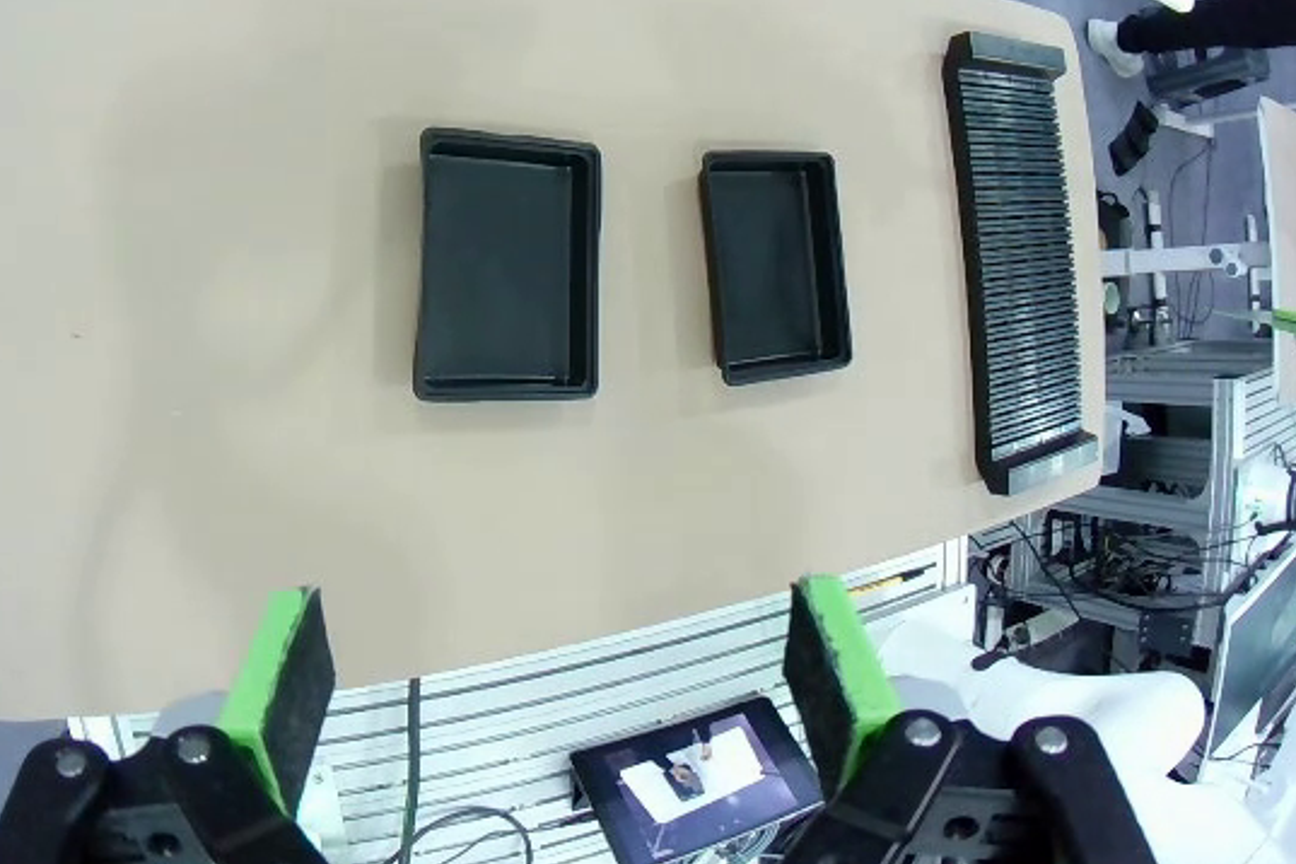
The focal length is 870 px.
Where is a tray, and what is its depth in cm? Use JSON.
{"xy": [512, 201], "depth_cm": 64.4}
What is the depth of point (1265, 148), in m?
1.274
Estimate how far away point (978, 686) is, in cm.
83.0
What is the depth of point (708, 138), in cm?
71.1
